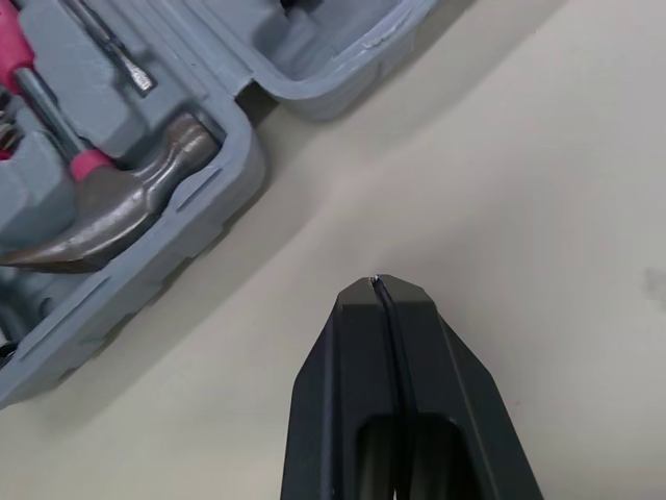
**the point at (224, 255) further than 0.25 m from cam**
nope

